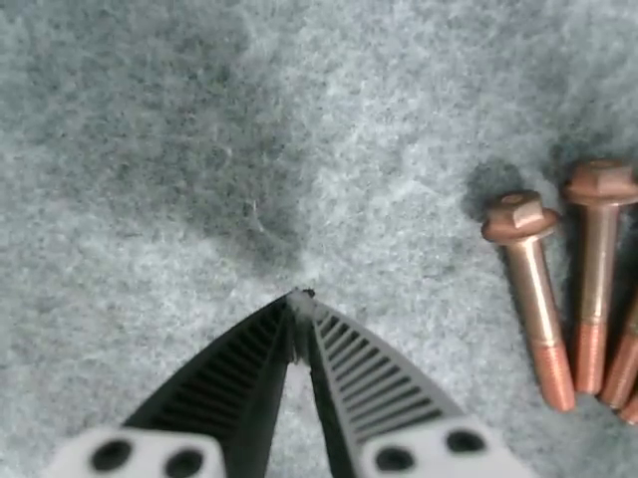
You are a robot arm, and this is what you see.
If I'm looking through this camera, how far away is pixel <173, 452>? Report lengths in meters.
Approximately 0.071 m.

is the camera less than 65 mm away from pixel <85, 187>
Nope.

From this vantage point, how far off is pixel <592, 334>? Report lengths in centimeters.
Looks like 13.5 cm.

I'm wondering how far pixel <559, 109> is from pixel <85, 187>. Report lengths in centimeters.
Roughly 13.9 cm.

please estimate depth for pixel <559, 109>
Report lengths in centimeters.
Approximately 12.5 cm.

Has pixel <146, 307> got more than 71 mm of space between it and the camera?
Yep.

